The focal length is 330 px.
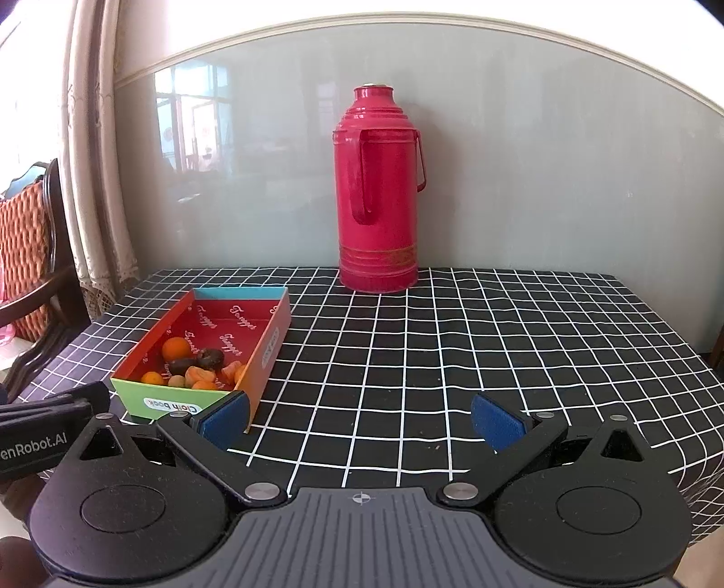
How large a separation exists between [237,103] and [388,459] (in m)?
0.717

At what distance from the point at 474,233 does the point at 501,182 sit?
125 millimetres

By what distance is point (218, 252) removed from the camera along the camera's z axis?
2.466 feet

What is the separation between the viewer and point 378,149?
477 millimetres

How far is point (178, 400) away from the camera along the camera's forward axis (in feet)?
0.965

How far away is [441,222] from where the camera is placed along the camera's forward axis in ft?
2.185

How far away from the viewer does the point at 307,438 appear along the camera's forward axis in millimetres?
312

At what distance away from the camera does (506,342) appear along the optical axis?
442 millimetres

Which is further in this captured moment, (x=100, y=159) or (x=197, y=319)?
(x=100, y=159)

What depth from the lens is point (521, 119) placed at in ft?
1.789

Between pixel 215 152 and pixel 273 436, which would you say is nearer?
pixel 273 436

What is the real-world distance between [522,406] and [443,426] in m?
0.097

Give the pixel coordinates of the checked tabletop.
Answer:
[453, 353]

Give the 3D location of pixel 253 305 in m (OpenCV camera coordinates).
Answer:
(-0.165, -0.008, 0.504)

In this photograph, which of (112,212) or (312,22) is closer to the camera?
(312,22)

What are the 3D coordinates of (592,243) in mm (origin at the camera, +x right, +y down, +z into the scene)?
(533, -155, 633)

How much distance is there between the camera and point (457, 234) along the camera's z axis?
0.672 meters

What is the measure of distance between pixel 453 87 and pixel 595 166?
0.354m
